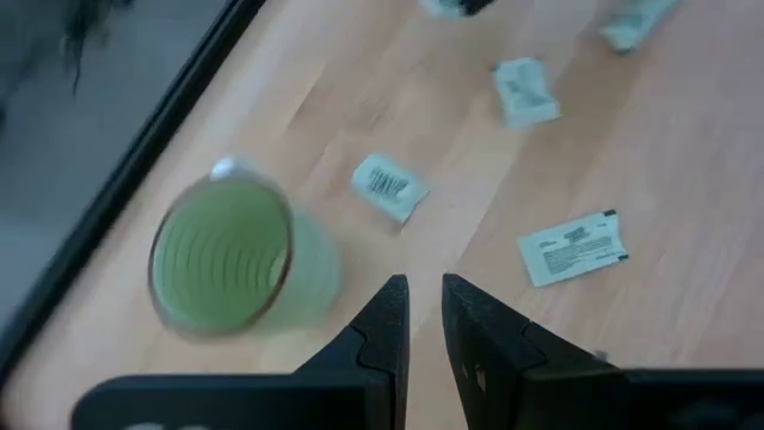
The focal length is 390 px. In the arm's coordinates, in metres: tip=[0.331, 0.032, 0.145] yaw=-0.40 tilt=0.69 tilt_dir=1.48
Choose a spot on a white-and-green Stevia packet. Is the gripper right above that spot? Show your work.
White-and-green Stevia packet: at (577, 246)
Spot straight below the gripper: (459, 318)
Gap right in the image: about 0.077 m
Gap up in the image: about 0.042 m
Image right, in the arm's axes = (cos(yaw), sin(yaw)) = (cos(-0.40), sin(-0.40)) = (0.921, -0.389)
Image up, in the arm's axes = (-sin(yaw), cos(yaw)) = (0.389, 0.921)
Move = gap right * image right + gap up * image up = 0.077 * (0.921, -0.389) + 0.042 * (0.389, 0.921) = (0.087, 0.009) m
Goal = tip + move = (0.331, 0.032) + (0.087, 0.009) = (0.418, 0.041) m
Distance to move = sqrt(0.087^2 + 0.009^2) = 0.087 m
Lined up (within 0.02 m)? 0.087 >= 0.02, so no
